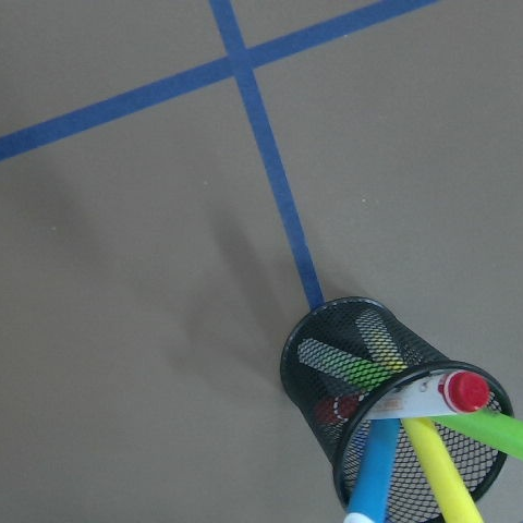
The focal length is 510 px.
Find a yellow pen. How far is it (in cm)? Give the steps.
Location: (453, 498)
Edges: (427, 478), (454, 465)
Span in the image = sqrt((454 - 427)**2 + (478 - 465)**2) = 30 px
Physical span ~ 1.4 cm
Distance = focal length * physical span / span in the image = 510 * 1.4 / 30 = 23.8 cm
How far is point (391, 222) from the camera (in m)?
0.297
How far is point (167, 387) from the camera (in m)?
0.292
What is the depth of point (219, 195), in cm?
26.8
